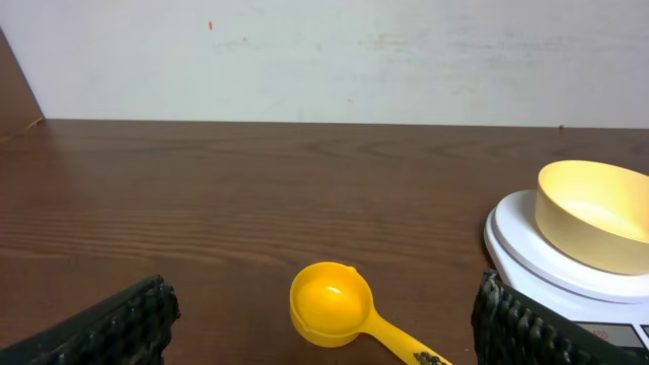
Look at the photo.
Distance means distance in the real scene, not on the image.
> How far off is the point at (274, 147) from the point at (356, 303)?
0.323 meters
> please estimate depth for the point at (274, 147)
0.528 meters
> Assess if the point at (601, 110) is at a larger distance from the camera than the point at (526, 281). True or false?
True
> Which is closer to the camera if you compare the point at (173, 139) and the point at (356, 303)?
The point at (356, 303)
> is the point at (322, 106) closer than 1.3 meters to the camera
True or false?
True
